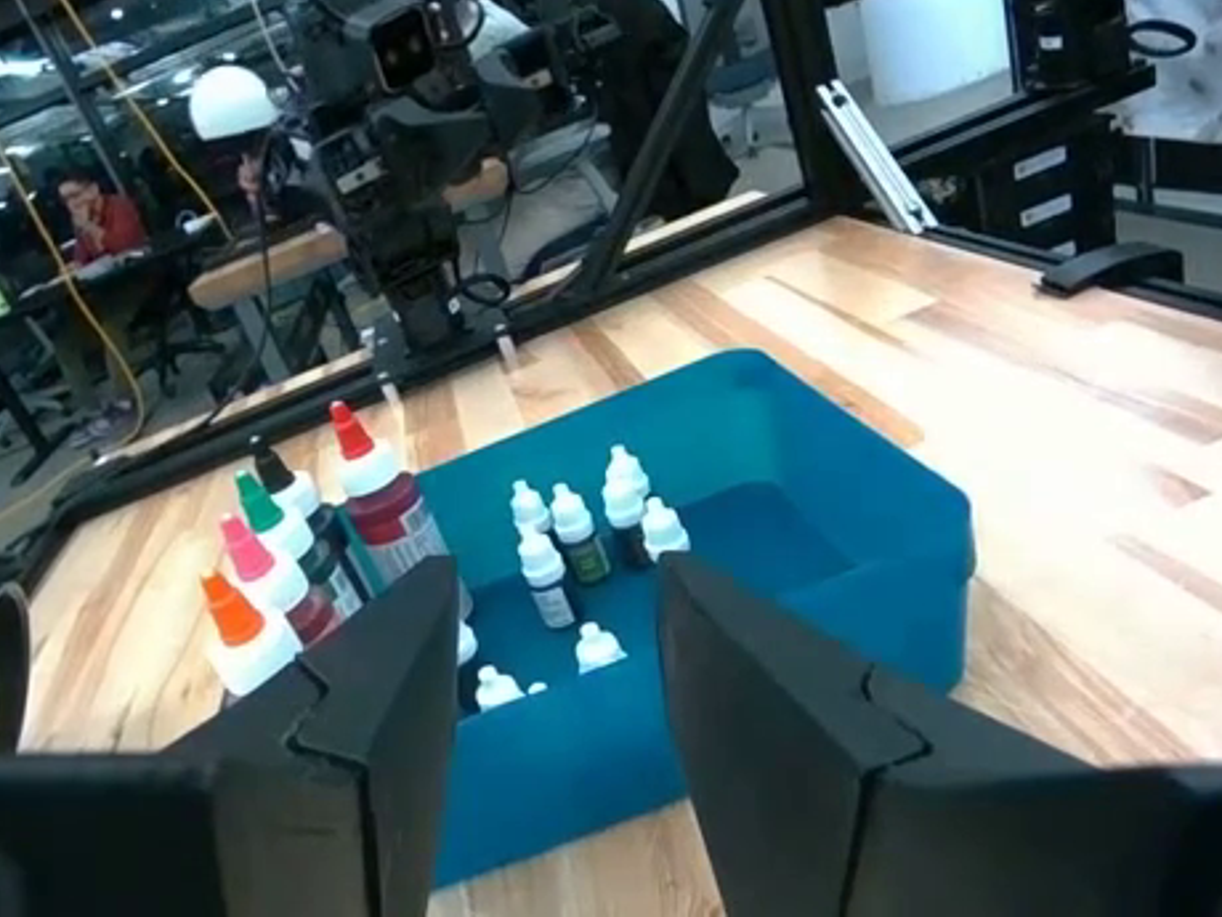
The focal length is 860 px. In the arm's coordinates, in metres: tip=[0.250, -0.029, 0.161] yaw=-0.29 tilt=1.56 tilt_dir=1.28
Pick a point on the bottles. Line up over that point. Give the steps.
Bottles: at (325, 535)
Going straight down, the gripper lands: below the image
Error right in the image ≈ -0.113 m
Error up in the image ≈ 0.242 m
Image right, in the arm's axes = (cos(yaw), sin(yaw)) = (cos(-0.29), sin(-0.29)) = (0.958, -0.286)
Image up, in the arm's axes = (-sin(yaw), cos(yaw)) = (0.286, 0.958)
Move = error right × image right + error up × image up = -0.113 × (0.958, -0.286) + 0.242 × (0.286, 0.958) = (-0.039, 0.264) m
Target = tip + move = (0.250, -0.029) + (-0.039, 0.264) = (0.211, 0.235) m
Distance to move = √((-0.039)² + 0.264²) = 0.267 m
Lined up before the move (within 0.02 m)? 0.267 ≥ 0.02, so no
